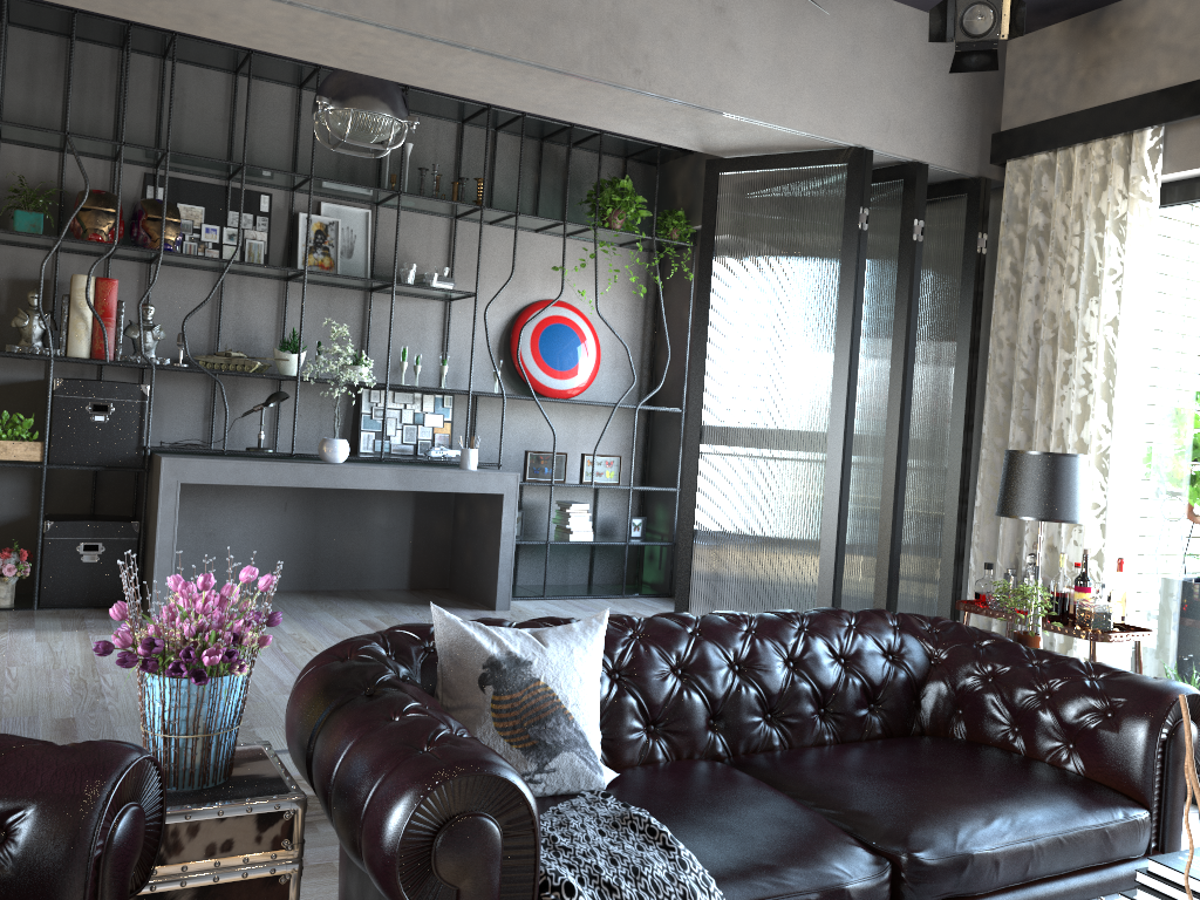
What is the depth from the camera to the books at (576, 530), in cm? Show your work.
Edge pixels: (555, 528), (592, 529)
Physical size parallel to the image plane ≈ 26.9 cm
Size in the image = √((592 − 555)² + (529 − 528)²) = 37 px
Focal length ≈ 1040 px
Distance = focal length × physical size ÷ size in the image = 1040 × 26.9 ÷ 37 = 756.1 cm
